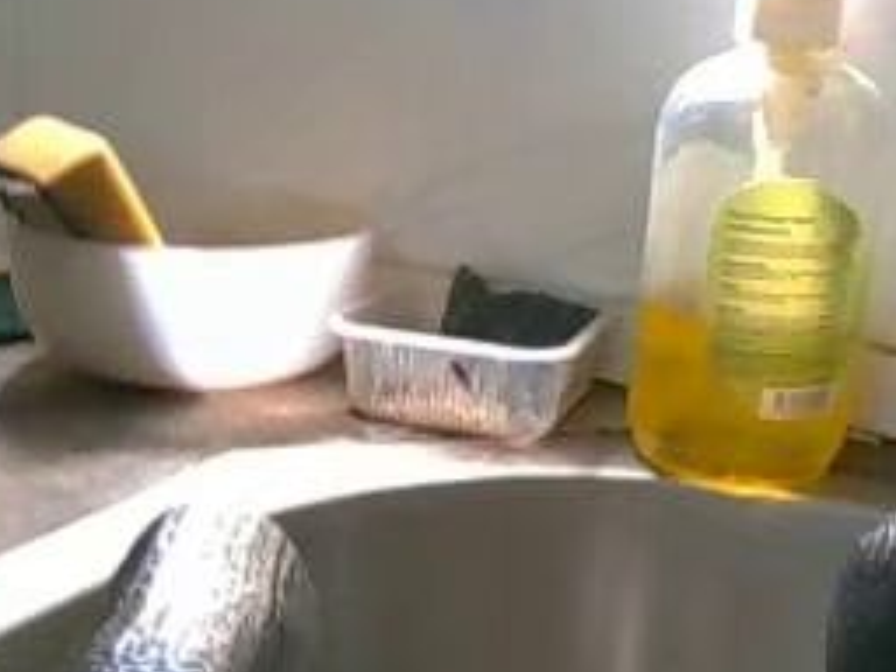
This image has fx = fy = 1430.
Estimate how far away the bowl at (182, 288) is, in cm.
48.6
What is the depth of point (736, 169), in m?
0.409
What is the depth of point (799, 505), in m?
0.427
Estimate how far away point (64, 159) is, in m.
0.446
